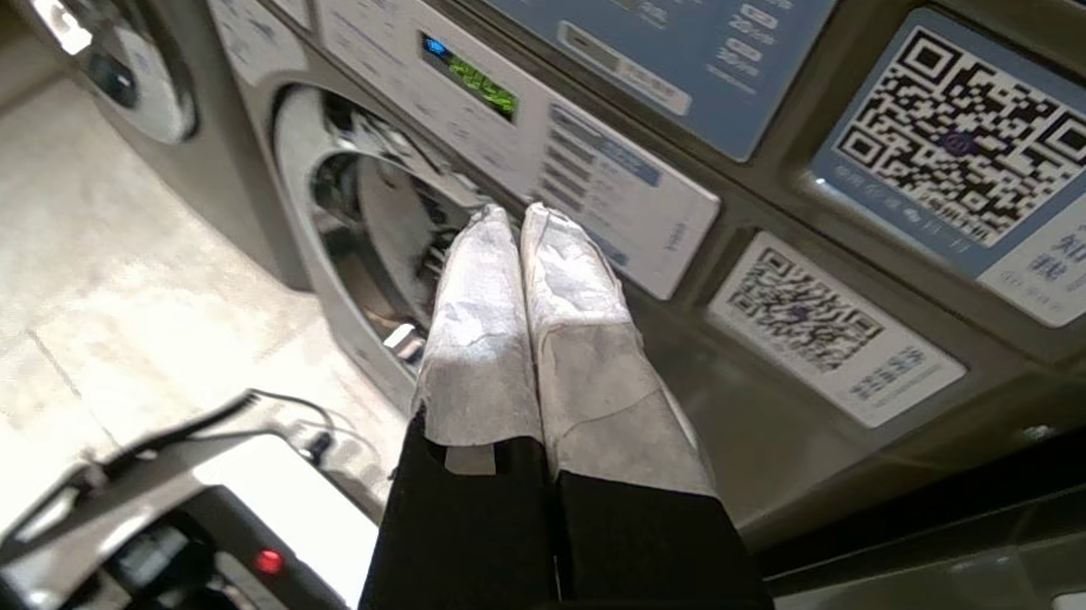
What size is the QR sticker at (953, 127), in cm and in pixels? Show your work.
Real size ≈ 6.4 cm
Edges: (878, 79), (1056, 193)
Size in the image = √((1056 − 878)² + (193 − 79)²) = 211 px
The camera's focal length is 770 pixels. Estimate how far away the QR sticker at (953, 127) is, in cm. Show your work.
Distance = focal length × real size / size in the image = 770 × 6.4 / 211 = 23.4 cm
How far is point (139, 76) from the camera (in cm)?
98.3
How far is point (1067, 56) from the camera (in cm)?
20.9
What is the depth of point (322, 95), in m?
0.62
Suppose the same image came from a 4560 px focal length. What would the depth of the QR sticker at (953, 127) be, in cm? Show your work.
Distance = focal length × real size / size in the image = 4560 × 6.4 / 211 = 138.3 cm
